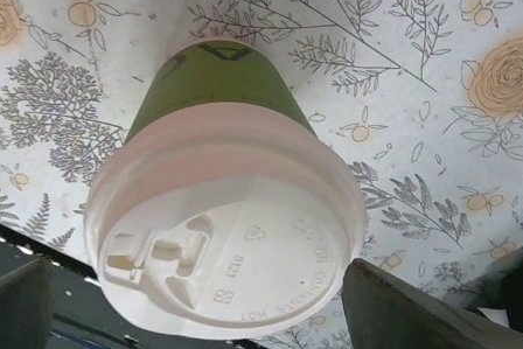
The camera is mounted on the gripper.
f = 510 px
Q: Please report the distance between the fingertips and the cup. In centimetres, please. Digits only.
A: 1.8
